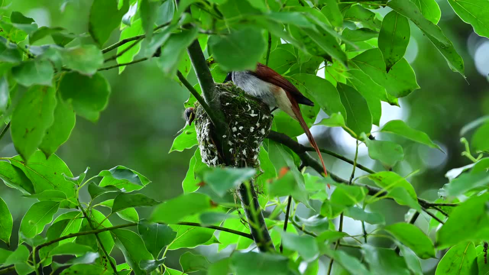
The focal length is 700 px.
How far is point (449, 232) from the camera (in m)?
0.514
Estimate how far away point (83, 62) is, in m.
0.503
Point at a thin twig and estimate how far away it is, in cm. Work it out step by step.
Location: (135, 224)
Opposite edges: (37, 246), (250, 235)
Apparent span = √((250 - 37)² + (246 - 235)²) = 213 px
True span ≈ 19.5 cm
Distance from the camera = focal length × true span / apparent span = 700 × 19.5 / 213 = 64.1 cm
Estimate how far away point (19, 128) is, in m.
0.535
